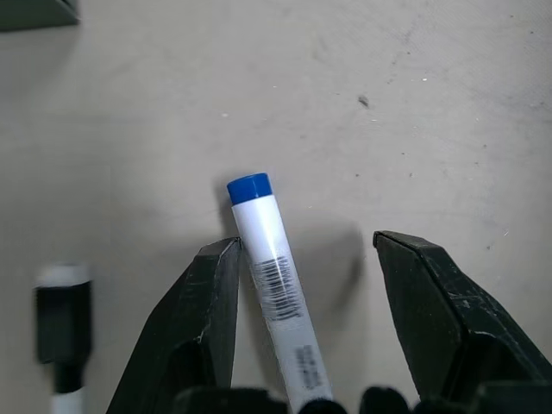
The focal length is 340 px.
Prompt: From this vantage point, how far off is the surface at x=330, y=130? (Unit: cm)
Response: 12.2 centimetres, roughly.

Prompt: How far away does the blue-capped marker seen at x=273, y=280 sit from the point where this was shot? (Unit: cm)
Response: The blue-capped marker seen at x=273, y=280 sits about 10.6 centimetres away.

Prompt: Work out how far the surface at x=67, y=210 is from the camera's viewpoint. (Unit: cm)
Response: Somewhere near 11.4 centimetres.

Prompt: What's the camera depth reading for the surface at x=39, y=157? (Unit: cm)
Response: Close to 11.4 centimetres.

Prompt: What is the distance between the camera and the surface at x=216, y=188? (Unit: cm)
Response: About 11.8 centimetres from the camera.

